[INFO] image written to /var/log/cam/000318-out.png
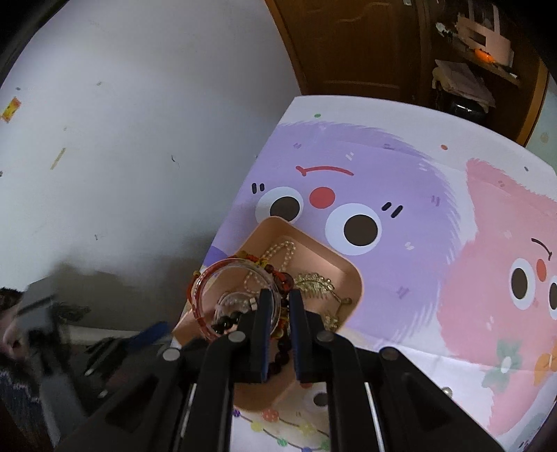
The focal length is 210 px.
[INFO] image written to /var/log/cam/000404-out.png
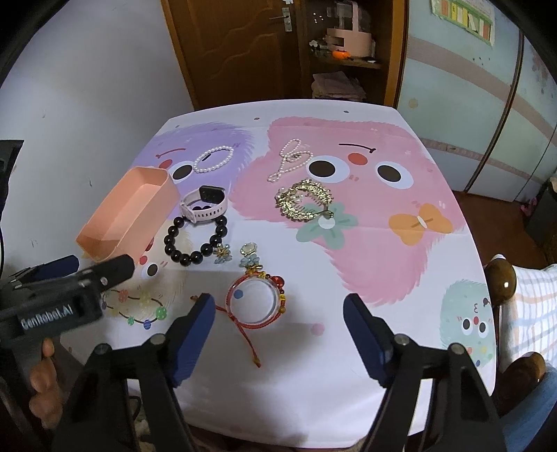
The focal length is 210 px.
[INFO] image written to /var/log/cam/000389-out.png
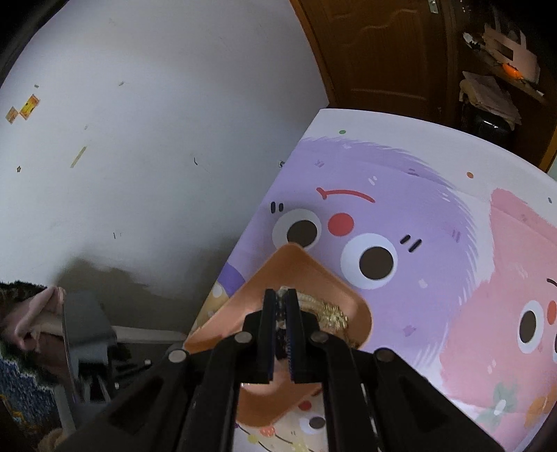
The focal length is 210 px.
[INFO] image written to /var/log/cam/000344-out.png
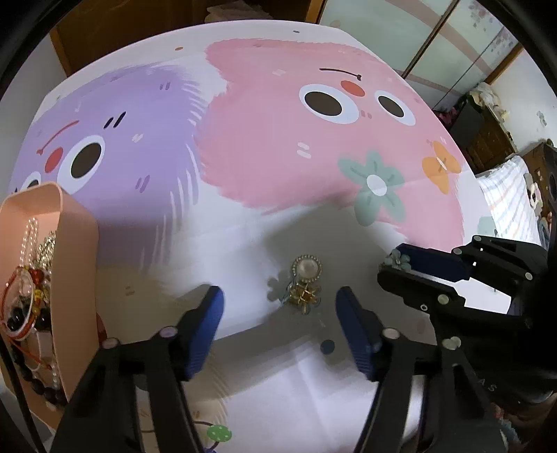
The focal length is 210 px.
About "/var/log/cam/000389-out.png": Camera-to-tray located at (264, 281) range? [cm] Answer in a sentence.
From where the picture was taken, the tray located at (264, 281) is about 23.7 centimeters away.

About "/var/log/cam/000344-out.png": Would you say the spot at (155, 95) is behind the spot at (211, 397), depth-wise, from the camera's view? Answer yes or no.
Yes.

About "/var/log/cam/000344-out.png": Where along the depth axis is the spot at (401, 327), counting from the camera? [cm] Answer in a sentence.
As far as I can tell, the spot at (401, 327) is 13.7 centimeters from the camera.

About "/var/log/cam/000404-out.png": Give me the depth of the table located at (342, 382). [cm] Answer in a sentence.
The range from the camera to the table located at (342, 382) is 16.2 centimeters.

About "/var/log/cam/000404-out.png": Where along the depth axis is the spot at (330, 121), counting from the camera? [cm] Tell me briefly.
The spot at (330, 121) is at a depth of 39.8 centimeters.

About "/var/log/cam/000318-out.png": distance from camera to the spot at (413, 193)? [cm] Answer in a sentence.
Measured from the camera, the spot at (413, 193) is 22.8 centimeters away.

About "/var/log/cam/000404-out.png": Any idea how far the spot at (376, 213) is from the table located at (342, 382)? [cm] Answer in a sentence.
As the crow flies, the spot at (376, 213) to the table located at (342, 382) is 20.8 centimeters.

